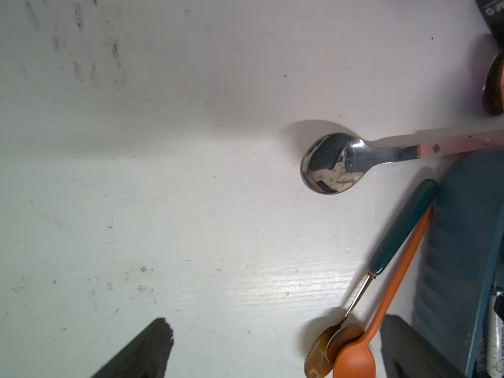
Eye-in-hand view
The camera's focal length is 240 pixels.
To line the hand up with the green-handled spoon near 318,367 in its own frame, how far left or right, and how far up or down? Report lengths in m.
0.034 meters right, 0.132 meters down
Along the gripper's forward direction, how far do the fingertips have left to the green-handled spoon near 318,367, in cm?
about 5.8 centimeters
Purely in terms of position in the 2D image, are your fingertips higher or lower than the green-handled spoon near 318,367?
higher
